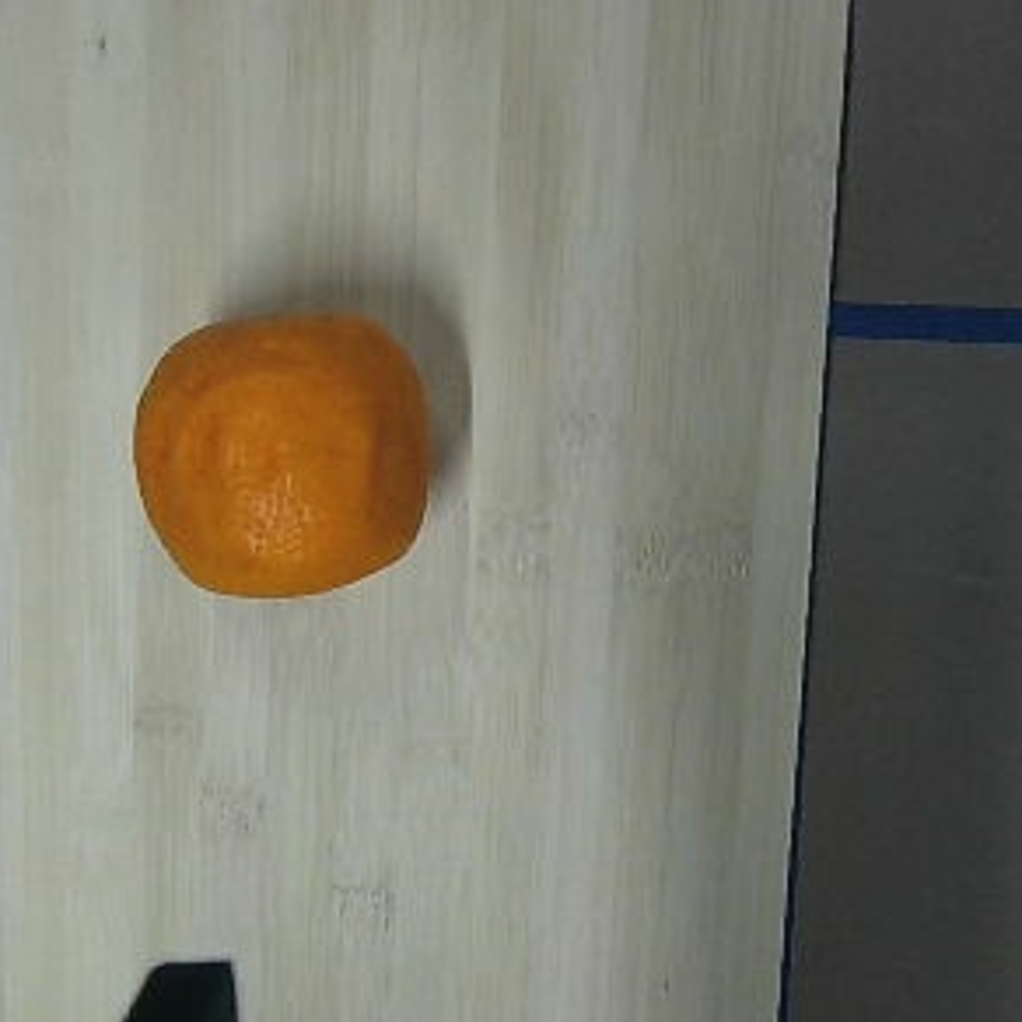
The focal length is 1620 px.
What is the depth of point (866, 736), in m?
0.478
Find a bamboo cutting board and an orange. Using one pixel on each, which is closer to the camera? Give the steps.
Bamboo cutting board: pixel (470, 796), depth: about 47.1 cm
Orange: pixel (278, 428), depth: about 38.4 cm
Comparison: 38.4 < 47.1
Closer: orange
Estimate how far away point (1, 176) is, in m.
0.445
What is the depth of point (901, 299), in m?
0.458
